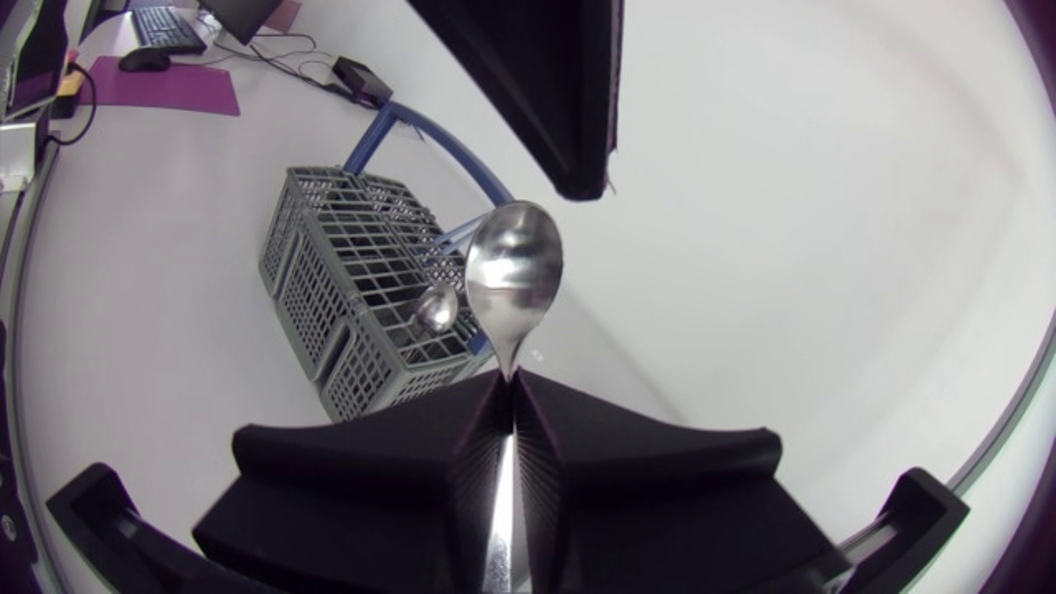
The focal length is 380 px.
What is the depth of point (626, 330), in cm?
76.6
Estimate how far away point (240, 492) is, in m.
0.036
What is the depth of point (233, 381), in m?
0.230
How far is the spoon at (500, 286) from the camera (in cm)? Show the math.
Real size ≈ 2.4 cm
Edge pixels: (464, 278), (554, 300)
Size in pixels = √((554 − 464)² + (300 − 278)²) = 93 px
Depth = focal length × real size / size in pixels = 380 × 2.4 / 93 = 9.8 cm
